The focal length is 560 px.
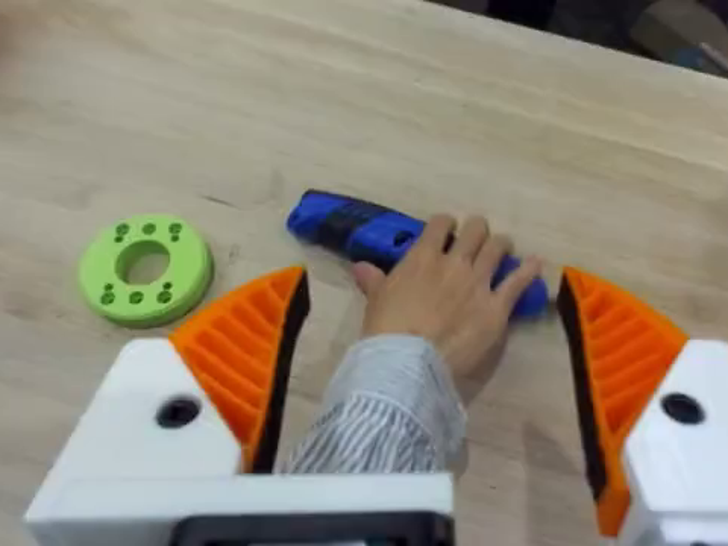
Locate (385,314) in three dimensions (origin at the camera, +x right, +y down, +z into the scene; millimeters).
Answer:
(14, 27, 355)

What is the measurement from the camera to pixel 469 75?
456 millimetres

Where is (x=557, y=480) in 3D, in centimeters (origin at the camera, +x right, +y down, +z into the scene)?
(16.6, 17.8, 46.5)

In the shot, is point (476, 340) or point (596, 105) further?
point (596, 105)

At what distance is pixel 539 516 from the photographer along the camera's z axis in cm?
46.6

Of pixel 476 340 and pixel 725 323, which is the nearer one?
pixel 476 340

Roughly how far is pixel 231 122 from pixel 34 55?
15.7cm

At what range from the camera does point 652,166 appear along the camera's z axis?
0.46 metres

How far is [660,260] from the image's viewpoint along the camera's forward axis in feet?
1.51

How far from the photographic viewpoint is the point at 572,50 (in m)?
0.46

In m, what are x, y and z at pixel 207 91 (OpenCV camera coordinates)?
(-0.125, -0.145, 0.456)

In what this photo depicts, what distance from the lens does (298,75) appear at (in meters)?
0.46

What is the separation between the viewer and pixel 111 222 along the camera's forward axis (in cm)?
45.8

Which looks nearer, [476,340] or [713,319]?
[476,340]

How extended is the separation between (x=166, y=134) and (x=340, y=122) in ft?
0.45

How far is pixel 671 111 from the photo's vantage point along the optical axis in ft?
1.50

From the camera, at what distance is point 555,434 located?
1.523 feet

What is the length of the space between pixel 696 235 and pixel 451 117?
0.24 meters

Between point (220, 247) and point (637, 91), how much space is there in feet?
1.23

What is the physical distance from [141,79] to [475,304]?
31.7 centimetres

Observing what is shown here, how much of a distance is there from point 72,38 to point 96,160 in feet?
0.32
